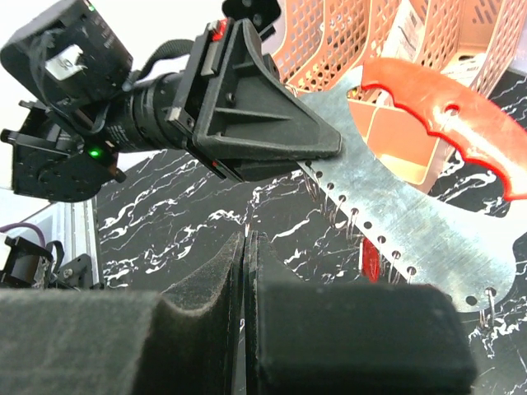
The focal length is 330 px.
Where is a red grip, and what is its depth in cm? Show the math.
Pixel: (489, 139)
Opposite edges: (440, 136), (475, 92)
Size in the image = √((475 - 440)² + (136 - 92)²) = 56 px
Real size ≈ 2.8 cm
Depth = focal length × real size / size in the image = 330 × 2.8 / 56 = 16.5 cm
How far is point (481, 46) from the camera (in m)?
0.510
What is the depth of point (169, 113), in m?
0.190
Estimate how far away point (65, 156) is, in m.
0.255
